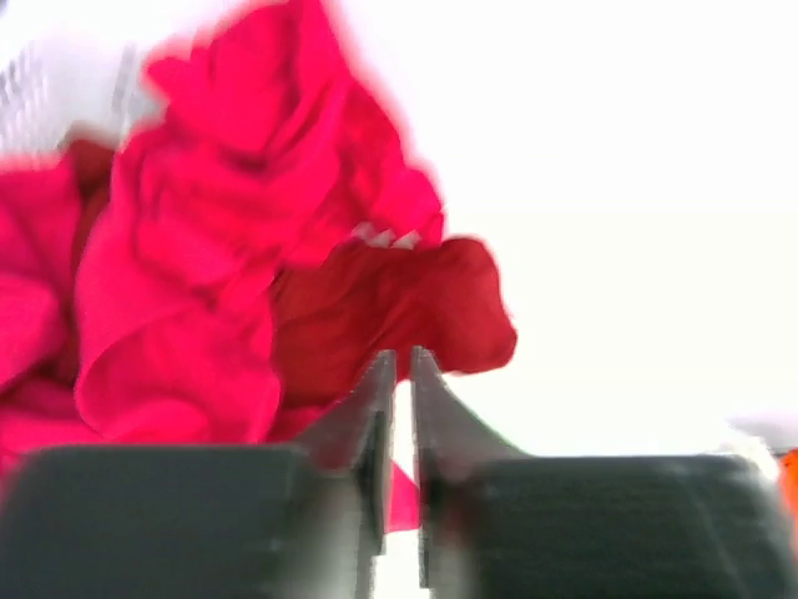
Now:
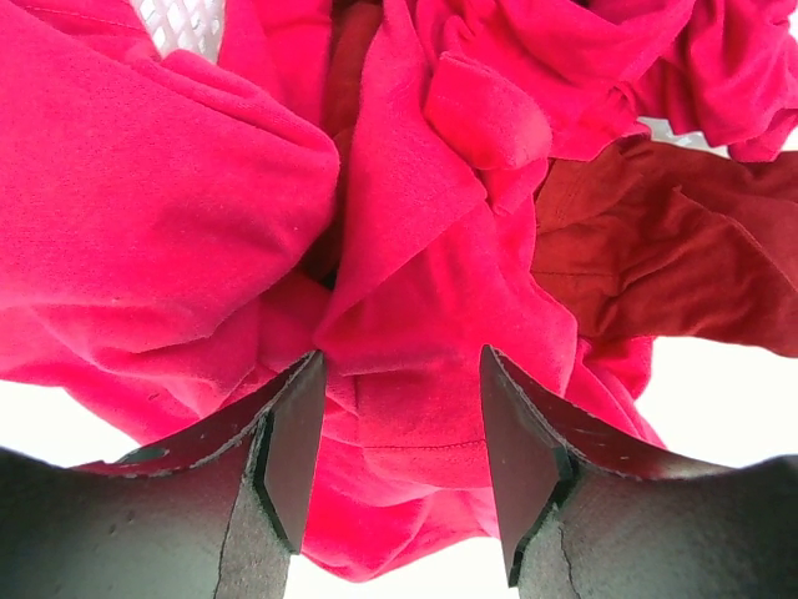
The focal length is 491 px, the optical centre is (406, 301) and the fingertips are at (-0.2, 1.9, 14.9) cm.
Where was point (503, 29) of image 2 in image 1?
[202, 193]
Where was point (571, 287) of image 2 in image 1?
[325, 359]
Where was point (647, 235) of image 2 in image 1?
[372, 311]
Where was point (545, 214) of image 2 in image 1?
[290, 308]
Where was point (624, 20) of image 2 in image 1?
[272, 180]
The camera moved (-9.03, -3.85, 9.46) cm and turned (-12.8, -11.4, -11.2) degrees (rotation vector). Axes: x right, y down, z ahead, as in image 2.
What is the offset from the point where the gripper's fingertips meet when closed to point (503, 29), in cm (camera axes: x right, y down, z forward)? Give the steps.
In image 1: (202, 193)
Lens distortion: small
Corrected for the turn = (202, 193) rotated by (12.8, 11.4, 11.2) degrees = (333, 50)
Parallax in x = 333 − 503 = -170 px
Pixels from centre = 333 − 406 = -73 px
Depth = (focal length × move right − pixels from centre × move ahead) ÷ parallax = (491 × (-9.03) − (-73) × 9.46) ÷ (-170) = (-4433.73 − (-690.58)) ÷ (-170) = -3743.15 ÷ (-170) = 22.0 cm
Right of the camera ≈ 4.4 cm
Down from the camera ≈ -12.4 cm
Offset = (right, down, depth) − fingertips = (4.4, -12.4, 22.0) − (-0.2, 1.9, 14.9) = (4.6, -14.3, 7.1) cm
If I closed now, would that point be between the fingertips? no
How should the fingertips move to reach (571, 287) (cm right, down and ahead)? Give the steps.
In image 1: (325, 359)
Lens distortion: small
Corrected for the turn = (325, 359) rotated by (12.8, 11.4, 11.2) degrees = (424, 242)
Parallax in x = 424 − 571 = -147 px
Pixels from centre = 424 − 406 = 18 px
Depth = (focal length × move right − pixels from centre × move ahead) ÷ parallax = (491 × (-9.03) − 18 × 9.46) ÷ (-147) = (-4433.73 − 170.28) ÷ (-147) = -4604.01 ÷ (-147) = 31.3 cm
Right of the camera = (x − centre x) × depth ÷ focal length = (571 − 406) × 31.3 ÷ 491 = 10.5 cm
Down from the camera = (y − centre y) × depth ÷ focal length = (287 − 301) × 31.3 ÷ 491 = -0.9 cm
Offset = (right, down, depth) − fingertips = (10.5, -0.9, 31.3) − (-0.2, 1.9, 14.9) = (10.7, -2.8, 16.4) cm
If I closed now, would that point be between the fingertips? no
